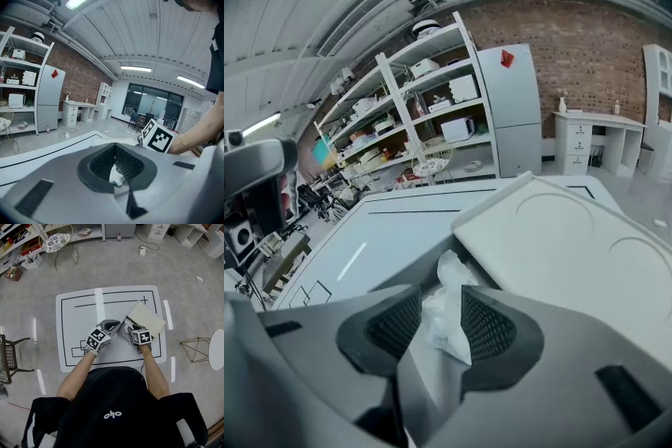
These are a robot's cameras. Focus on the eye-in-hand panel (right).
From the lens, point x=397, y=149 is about 240 cm away.
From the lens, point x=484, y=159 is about 199 cm away.
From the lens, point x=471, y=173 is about 185 cm away.
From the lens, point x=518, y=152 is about 149 cm away.
